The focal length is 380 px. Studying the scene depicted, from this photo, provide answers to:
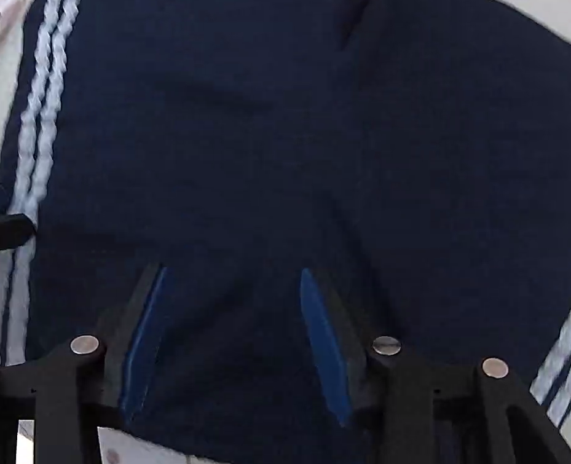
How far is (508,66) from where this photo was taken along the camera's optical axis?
187 millimetres

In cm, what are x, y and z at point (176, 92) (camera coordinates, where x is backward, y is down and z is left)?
(-20.4, -8.1, 6.3)

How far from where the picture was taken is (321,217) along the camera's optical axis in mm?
192

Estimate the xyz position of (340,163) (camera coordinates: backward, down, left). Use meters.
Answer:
(-0.195, -0.035, -0.029)

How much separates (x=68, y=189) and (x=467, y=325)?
0.240 m

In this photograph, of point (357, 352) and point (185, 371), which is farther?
point (185, 371)

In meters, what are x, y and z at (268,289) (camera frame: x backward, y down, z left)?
(-0.191, 0.029, 0.008)

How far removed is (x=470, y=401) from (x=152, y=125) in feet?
0.671

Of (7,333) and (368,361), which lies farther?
(7,333)

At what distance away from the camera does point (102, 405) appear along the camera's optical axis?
0.222ft

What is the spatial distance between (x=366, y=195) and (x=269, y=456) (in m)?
0.148

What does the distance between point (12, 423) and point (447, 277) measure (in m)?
0.187

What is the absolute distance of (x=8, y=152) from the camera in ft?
0.704

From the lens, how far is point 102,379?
7.5 cm

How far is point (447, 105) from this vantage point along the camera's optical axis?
193 mm

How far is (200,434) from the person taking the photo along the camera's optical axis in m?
0.185

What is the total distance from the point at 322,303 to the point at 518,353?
141 mm

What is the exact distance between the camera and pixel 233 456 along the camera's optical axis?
7.20 inches

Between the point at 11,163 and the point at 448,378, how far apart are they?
0.278 metres

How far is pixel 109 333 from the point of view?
0.087m
